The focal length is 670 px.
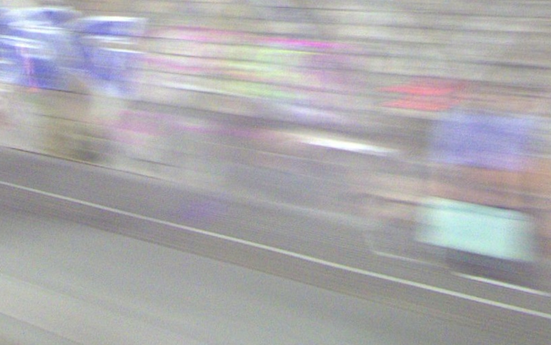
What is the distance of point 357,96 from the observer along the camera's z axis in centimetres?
864

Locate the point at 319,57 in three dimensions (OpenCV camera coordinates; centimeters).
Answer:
(55, -145, 881)

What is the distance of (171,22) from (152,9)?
0.41m

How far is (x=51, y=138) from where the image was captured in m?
10.5

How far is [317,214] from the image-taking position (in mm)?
8658

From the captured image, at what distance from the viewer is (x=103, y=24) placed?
33.4ft

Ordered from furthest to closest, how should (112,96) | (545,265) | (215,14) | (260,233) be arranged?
(112,96) > (215,14) > (545,265) > (260,233)

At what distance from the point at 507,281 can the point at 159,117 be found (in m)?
5.27

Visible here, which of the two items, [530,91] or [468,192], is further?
[530,91]

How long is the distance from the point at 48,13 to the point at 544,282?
8.09m

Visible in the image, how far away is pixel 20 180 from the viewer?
26.6 ft

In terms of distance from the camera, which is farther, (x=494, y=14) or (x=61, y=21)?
(x=61, y=21)

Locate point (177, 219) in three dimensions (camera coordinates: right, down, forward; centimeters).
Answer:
(-106, 49, 722)

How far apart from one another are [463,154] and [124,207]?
3.56m

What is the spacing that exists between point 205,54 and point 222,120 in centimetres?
97

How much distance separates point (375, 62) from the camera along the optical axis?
8549 mm

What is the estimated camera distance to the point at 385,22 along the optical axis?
845cm

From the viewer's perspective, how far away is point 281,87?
9.05m

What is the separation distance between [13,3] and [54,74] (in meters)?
1.55

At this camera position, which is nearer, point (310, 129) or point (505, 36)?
point (505, 36)

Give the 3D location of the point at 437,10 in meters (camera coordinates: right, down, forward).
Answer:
(1.91, -1.86, 8.21)

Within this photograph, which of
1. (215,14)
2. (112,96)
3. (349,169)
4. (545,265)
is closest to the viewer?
(545,265)

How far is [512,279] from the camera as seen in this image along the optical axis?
6638 millimetres
